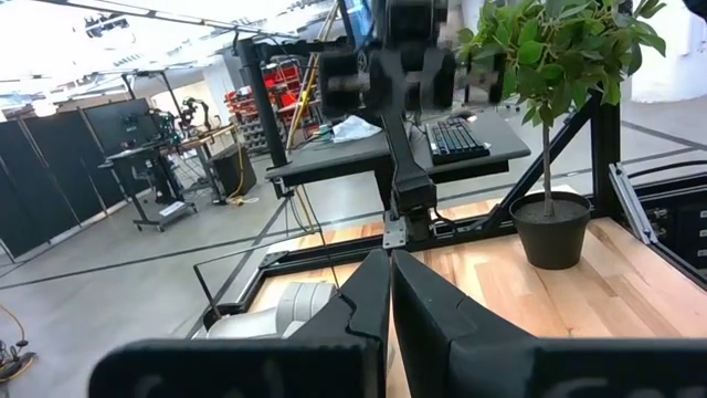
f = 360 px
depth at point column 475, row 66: 0.37 m
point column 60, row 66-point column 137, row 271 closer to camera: point column 137, row 271
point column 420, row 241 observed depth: 0.75 m
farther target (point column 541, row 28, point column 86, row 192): point column 86, row 192
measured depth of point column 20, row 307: 3.21 m
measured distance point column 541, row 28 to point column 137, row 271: 3.69 m
